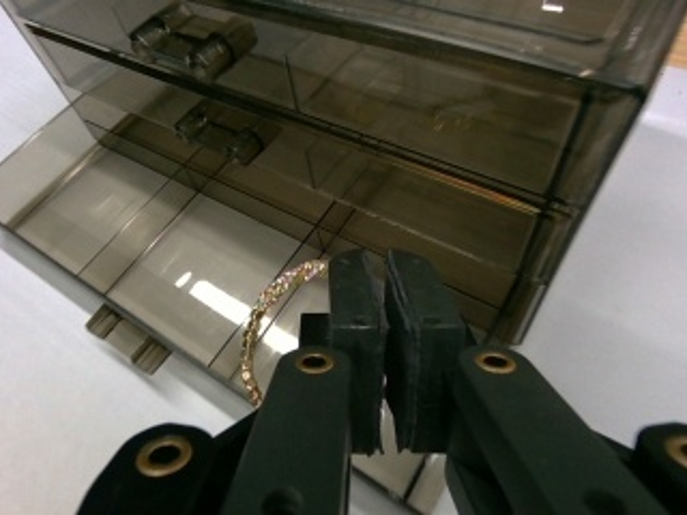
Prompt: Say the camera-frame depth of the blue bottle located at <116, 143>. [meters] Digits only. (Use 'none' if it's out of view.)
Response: none

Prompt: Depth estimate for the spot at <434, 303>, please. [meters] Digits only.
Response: 0.083

